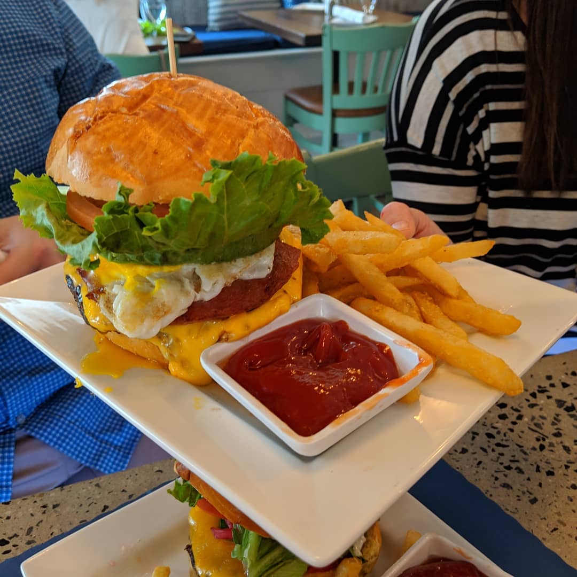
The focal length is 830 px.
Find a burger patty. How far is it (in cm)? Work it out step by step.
Pixel: (225, 297)
Edge pixels: (77, 304), (288, 280)
Span in the image = √((288 - 77)² + (304 - 280)²) = 212 px
Physical span ≈ 10.0 cm
Distance = focal length × physical span / span in the image = 830 × 10.0 / 212 = 39.2 cm
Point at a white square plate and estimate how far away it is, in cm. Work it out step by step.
Pixel: (351, 419)
Edge pixels: (216, 381), (432, 365)
Span in the image = √((432 - 216)² + (381 - 365)²) = 217 px
Physical span ≈ 9.5 cm
Distance = focal length × physical span / span in the image = 830 × 9.5 / 217 = 36.3 cm
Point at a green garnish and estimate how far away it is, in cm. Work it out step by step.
Pixel: (189, 219)
Edge pixels: (25, 224), (330, 203)
Span in the image = √((330 - 25)² + (224 - 203)²) = 306 px
Physical span ≈ 12.9 cm
Distance = focal length × physical span / span in the image = 830 × 12.9 / 306 = 35.0 cm
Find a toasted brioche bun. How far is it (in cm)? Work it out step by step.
Pixel: (158, 137)
Edge pixels: (48, 152), (280, 121)
Span in the image = √((280 - 48)² + (152 - 121)²) = 234 px
Physical span ≈ 10.7 cm
Distance = focal length × physical span / span in the image = 830 × 10.7 / 234 = 38.0 cm
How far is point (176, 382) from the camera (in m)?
0.39
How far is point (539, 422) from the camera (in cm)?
46.9
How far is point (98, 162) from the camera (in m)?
0.38
